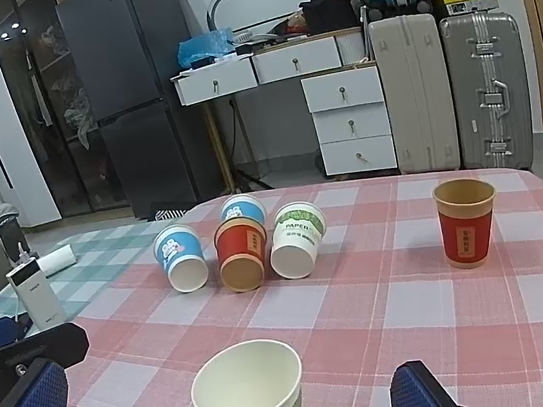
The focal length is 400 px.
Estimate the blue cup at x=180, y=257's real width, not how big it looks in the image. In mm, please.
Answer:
About 60 mm
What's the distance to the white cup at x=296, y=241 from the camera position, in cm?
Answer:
About 47 cm
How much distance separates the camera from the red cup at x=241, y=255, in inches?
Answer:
About 19 in
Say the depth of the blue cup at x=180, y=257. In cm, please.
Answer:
About 52 cm
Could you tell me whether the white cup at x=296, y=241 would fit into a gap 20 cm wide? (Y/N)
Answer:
Y
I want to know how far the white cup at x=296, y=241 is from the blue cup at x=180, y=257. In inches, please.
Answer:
About 6 in
